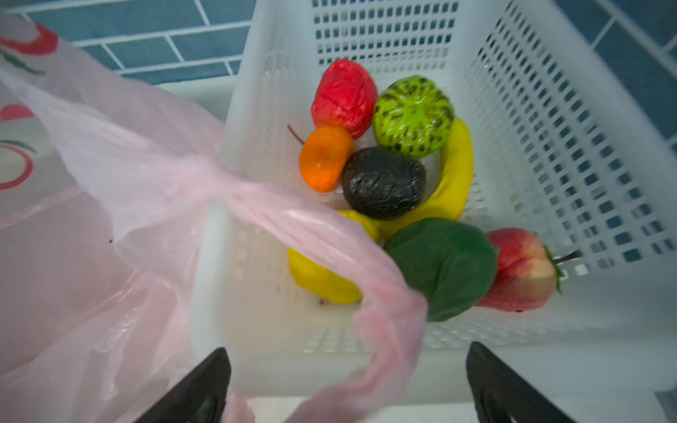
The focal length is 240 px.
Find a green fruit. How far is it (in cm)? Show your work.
Pixel: (412, 119)
Endpoints: (376, 104), (451, 127)
Apparent size = √((451 − 376)² + (127 − 104)²) = 78 px
Physical size ≈ 7.2 cm
Distance = focal length × physical size / apparent size = 240 × 7.2 / 78 = 22.2 cm
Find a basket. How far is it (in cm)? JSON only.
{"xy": [577, 173], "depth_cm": 18.4}
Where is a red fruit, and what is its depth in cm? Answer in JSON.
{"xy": [523, 288], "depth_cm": 16.9}
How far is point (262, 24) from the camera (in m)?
0.214
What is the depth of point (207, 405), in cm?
8.1
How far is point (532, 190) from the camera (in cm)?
21.9
